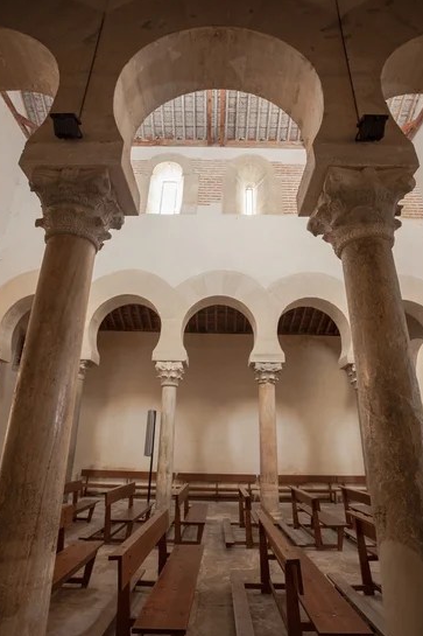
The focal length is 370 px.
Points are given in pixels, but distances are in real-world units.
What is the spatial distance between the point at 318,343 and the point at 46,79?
36.5ft

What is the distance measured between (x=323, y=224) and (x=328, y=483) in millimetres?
10042

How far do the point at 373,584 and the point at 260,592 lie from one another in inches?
47.0

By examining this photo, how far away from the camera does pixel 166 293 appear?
29.3 ft

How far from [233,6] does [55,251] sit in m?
3.14

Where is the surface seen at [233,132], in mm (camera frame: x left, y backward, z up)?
(-662, -11269, 5513)

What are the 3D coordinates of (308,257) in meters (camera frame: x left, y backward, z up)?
(-2.43, -9.38, 1.51)

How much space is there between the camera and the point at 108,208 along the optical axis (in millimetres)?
3520

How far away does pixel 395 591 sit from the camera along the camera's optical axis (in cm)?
227

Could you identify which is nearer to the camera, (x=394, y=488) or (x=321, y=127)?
(x=394, y=488)

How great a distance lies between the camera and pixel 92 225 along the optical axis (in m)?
3.35

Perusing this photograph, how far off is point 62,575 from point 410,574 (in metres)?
2.55

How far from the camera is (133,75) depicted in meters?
3.86

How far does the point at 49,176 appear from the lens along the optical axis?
131 inches

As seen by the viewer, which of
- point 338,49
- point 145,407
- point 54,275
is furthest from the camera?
point 145,407

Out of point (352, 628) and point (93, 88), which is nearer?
point (352, 628)

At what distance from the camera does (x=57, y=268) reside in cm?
310

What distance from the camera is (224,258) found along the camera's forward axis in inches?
368

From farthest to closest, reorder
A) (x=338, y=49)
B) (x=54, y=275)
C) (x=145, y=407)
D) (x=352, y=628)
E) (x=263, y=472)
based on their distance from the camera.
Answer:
(x=145, y=407)
(x=263, y=472)
(x=338, y=49)
(x=54, y=275)
(x=352, y=628)

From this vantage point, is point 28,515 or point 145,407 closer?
point 28,515

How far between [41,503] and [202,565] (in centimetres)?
319

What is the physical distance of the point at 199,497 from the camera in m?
10.7

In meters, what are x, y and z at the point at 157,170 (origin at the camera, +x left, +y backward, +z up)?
(1.56, -11.03, 4.27)
